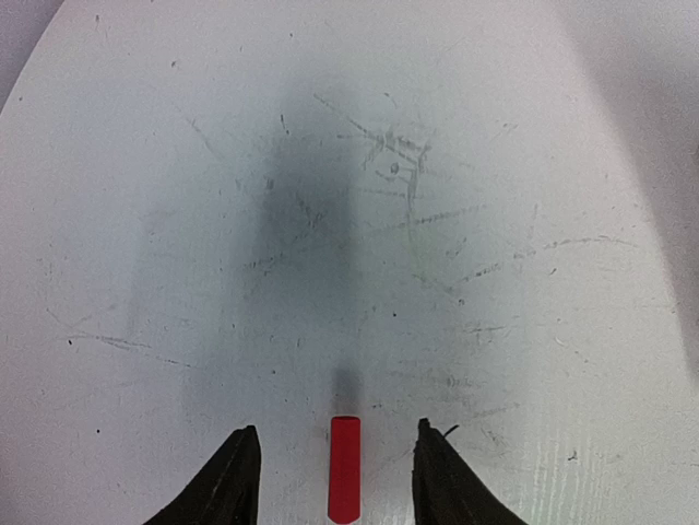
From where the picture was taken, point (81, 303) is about 16.3cm away.
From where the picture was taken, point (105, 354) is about 15.5cm away.
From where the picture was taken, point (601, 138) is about 15.6cm away.
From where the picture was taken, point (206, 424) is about 14.1cm away.
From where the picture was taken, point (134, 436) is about 14.2cm away.
